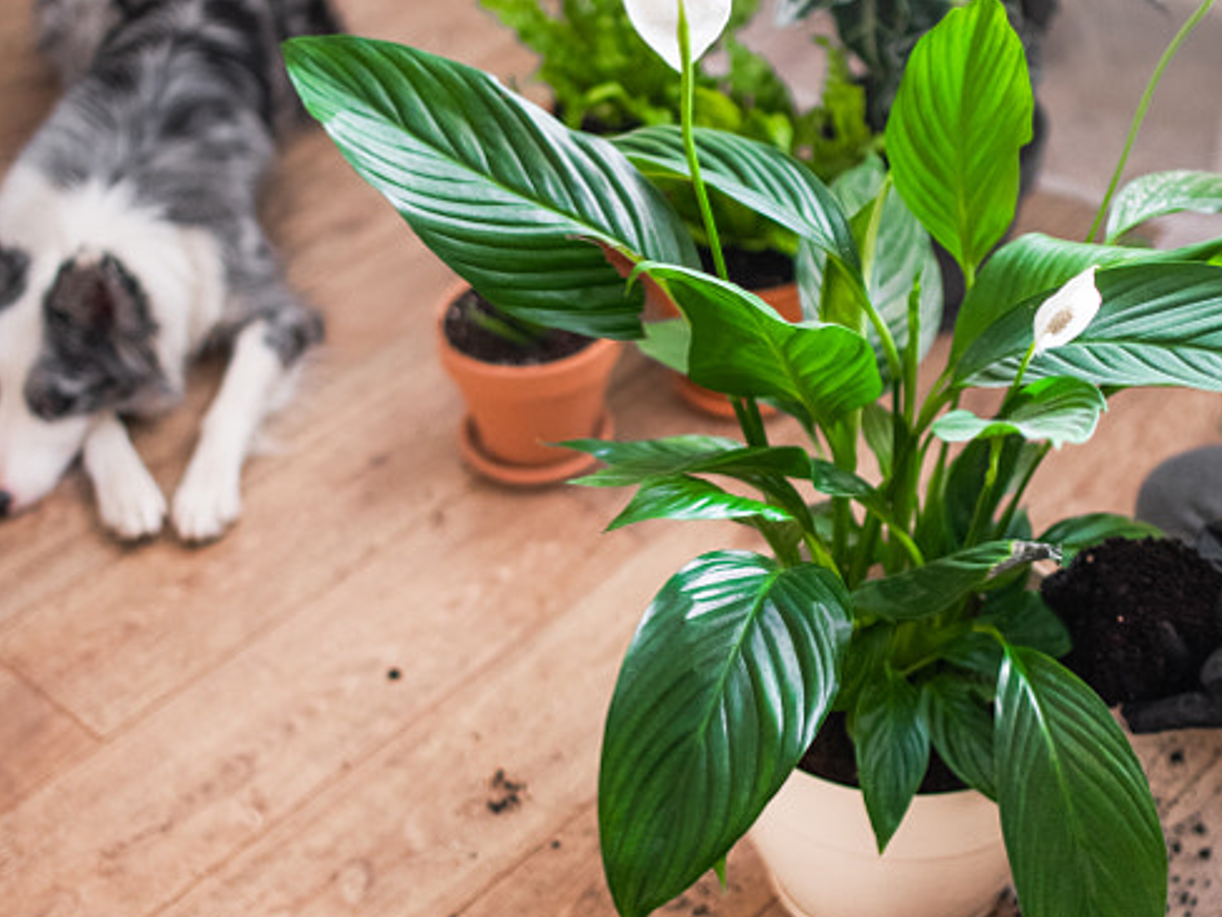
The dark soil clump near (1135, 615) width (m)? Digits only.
0.103
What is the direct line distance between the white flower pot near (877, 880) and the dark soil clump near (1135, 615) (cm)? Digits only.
23.6
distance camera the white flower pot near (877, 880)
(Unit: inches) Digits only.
63.1
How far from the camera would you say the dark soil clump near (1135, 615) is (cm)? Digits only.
154.7
